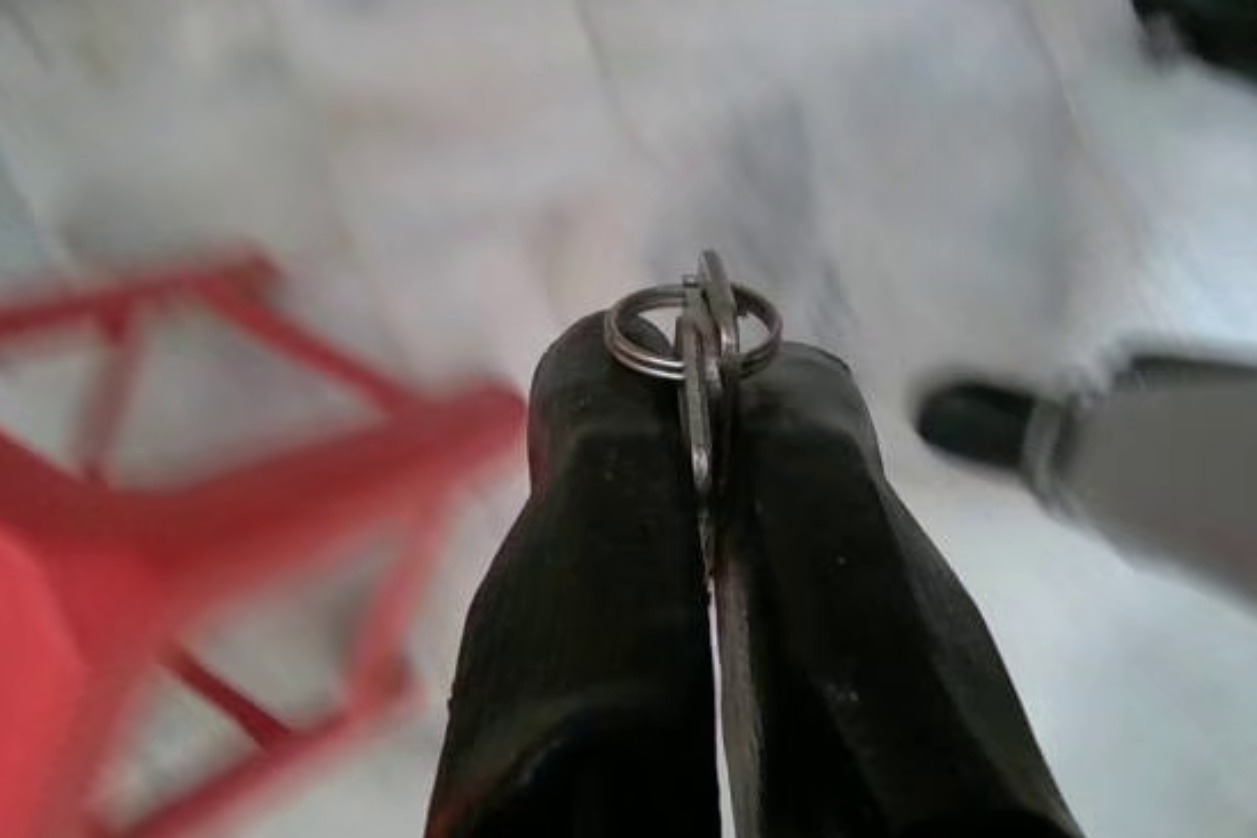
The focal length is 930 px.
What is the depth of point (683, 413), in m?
0.079
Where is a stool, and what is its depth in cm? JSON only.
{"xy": [49, 587], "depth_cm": 41.6}
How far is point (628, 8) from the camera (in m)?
0.745
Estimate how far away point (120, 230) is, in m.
0.897
